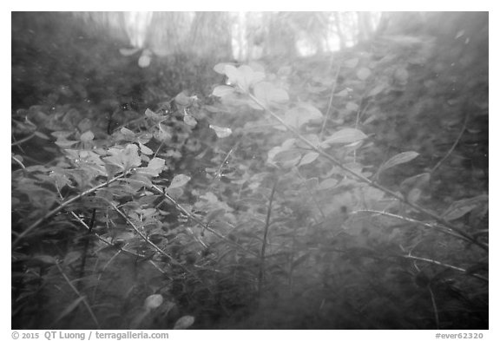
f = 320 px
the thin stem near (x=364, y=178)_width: 5mm
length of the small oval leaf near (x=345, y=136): 48mm
